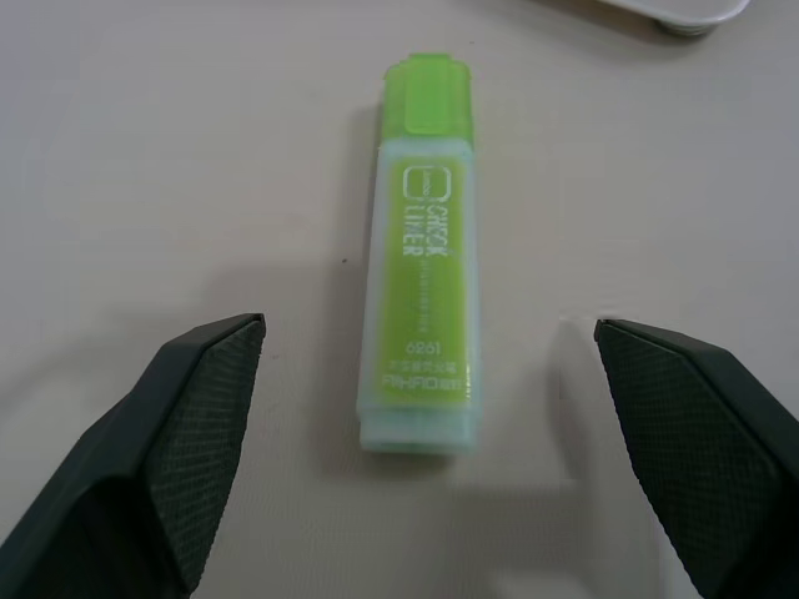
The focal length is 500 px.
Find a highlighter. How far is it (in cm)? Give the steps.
Pixel: (420, 257)
Opposite edges: (368, 254), (476, 254)
Size in pixels = 476 - 368 = 108 px
Real size: about 2.3 cm
Distance = focal length * real size / size in pixels = 500 * 2.3 / 108 = 10.6 cm
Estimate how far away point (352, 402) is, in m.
0.107
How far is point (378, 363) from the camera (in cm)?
9.3
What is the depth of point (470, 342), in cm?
9.5
